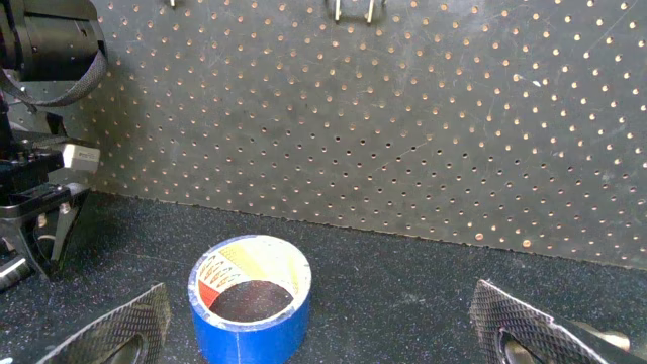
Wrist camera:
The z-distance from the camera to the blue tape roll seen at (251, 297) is 289 millimeters.
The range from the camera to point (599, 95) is 304 millimeters.
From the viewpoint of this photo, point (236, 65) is 330 millimeters away.
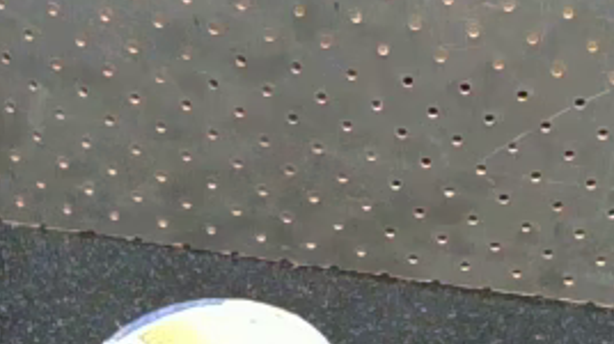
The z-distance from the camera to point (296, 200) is 382 millimeters.
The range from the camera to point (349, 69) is 350 millimeters.
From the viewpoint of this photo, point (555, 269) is 368 millimeters away.
